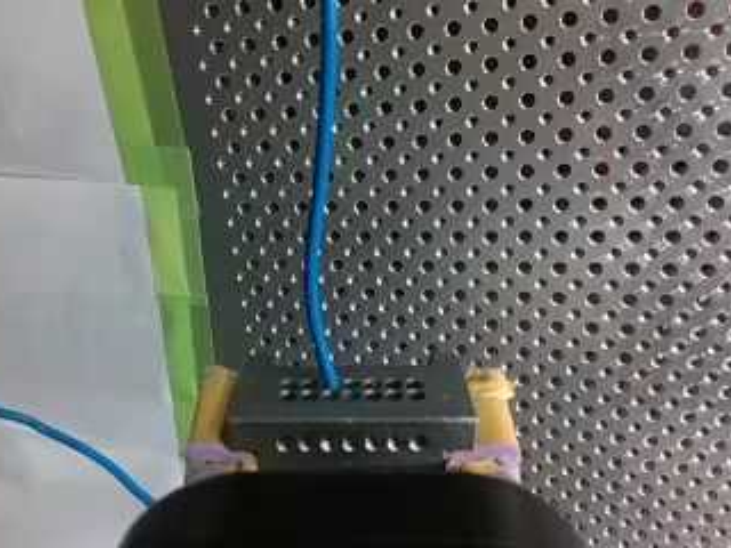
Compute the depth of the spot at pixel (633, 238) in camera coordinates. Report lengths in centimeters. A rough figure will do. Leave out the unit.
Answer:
40
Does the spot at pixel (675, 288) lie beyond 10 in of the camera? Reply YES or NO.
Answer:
YES.
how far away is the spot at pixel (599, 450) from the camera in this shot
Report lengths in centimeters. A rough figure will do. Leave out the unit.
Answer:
46
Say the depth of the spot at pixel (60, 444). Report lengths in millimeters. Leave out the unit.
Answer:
605
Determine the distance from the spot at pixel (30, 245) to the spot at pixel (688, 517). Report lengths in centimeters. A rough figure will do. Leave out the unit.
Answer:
51
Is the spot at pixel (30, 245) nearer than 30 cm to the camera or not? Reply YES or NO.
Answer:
NO.
